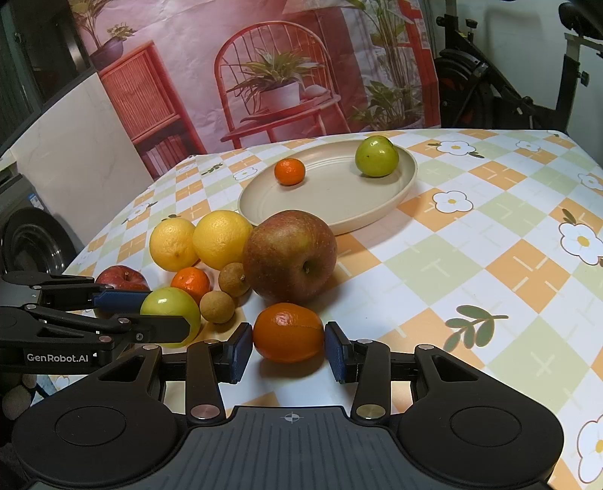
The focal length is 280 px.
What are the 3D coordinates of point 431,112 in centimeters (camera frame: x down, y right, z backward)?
(-68.2, 64.2, -101.8)

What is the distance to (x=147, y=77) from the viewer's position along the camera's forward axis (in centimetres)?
66.4

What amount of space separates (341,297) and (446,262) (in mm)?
84

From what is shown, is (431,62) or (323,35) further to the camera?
(431,62)

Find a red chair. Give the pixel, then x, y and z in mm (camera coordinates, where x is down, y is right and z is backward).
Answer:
(286, 115), at (-523, -9, -895)

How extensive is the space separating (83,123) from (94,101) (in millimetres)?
111

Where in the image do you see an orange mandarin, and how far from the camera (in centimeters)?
(288, 332), 13.6 centimeters

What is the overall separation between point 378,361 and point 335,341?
32 mm

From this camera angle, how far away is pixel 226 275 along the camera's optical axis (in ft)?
0.730

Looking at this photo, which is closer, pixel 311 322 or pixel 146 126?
pixel 311 322

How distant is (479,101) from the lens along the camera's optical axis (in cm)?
84.0

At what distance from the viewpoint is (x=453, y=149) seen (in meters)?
0.311

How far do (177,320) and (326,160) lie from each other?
0.922 ft

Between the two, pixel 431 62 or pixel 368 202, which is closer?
pixel 368 202

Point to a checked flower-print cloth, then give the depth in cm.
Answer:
[490,245], 18.2 cm

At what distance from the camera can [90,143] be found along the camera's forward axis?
946 mm

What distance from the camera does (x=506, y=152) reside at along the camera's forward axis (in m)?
0.268

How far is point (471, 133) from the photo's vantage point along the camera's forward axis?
0.335 m

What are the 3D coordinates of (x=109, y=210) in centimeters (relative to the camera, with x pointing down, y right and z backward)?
(-26.0, -86.8, -114.8)

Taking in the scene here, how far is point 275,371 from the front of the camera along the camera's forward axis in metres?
0.171
